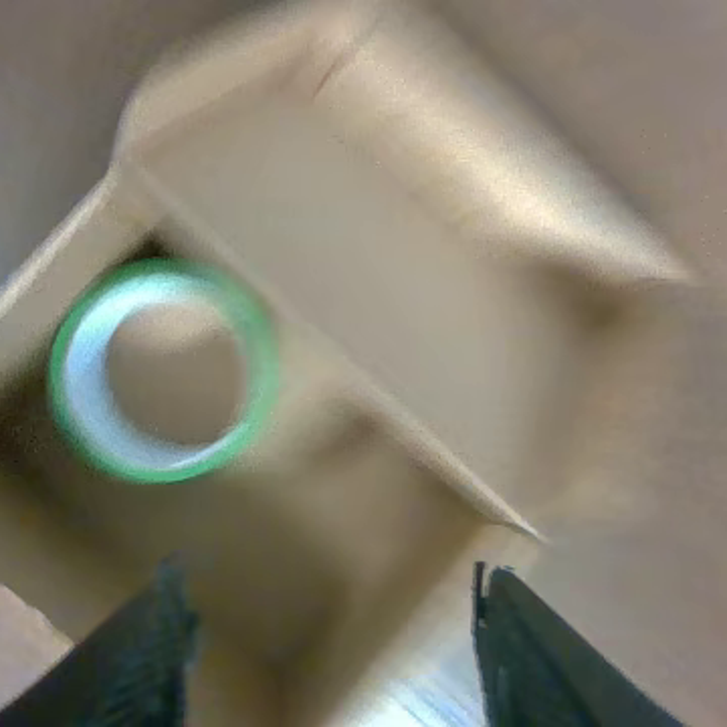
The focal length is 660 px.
If I'm looking through this camera, how far away is the green tape roll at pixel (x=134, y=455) in centimeters? Answer in a sentence.
The distance from the camera to the green tape roll is 30 centimetres.

Relative to my gripper, is the green tape roll on the left or the right? Answer in a sentence.
To grasp the green tape roll, the jaws have to slide left.

